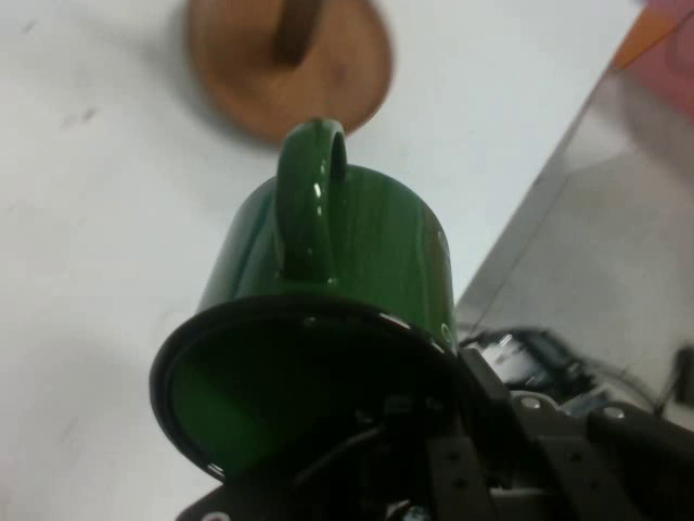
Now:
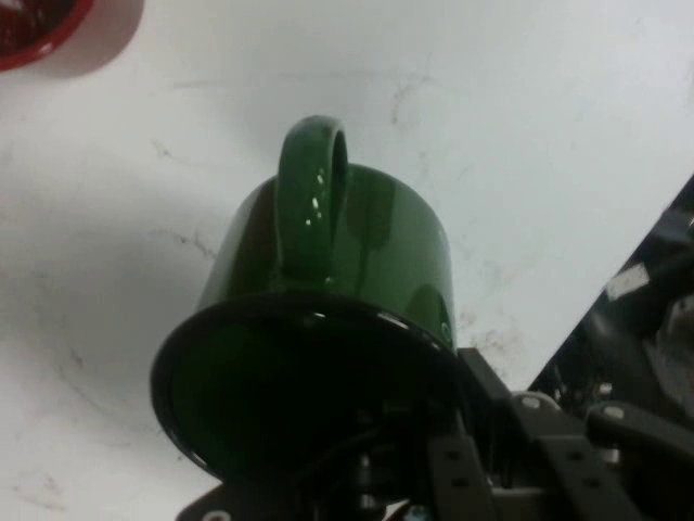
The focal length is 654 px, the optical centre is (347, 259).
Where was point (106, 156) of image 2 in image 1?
out of view
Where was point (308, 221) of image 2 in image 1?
moved
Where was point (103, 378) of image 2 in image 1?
out of view
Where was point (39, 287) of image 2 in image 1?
out of view
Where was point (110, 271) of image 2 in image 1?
out of view
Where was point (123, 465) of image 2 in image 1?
out of view
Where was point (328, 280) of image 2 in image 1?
moved
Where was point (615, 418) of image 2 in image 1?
on the gripper
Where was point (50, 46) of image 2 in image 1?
out of view
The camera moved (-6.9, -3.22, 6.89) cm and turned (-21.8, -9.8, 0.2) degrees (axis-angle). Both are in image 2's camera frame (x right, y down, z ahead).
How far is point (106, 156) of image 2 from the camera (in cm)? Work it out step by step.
Same point in image 1: out of view, so can't triangulate
Depth ≈ 34.3 cm
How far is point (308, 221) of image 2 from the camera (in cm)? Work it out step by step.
Same point in image 1: it moved, so can't triangulate
Depth ≈ 13.4 cm
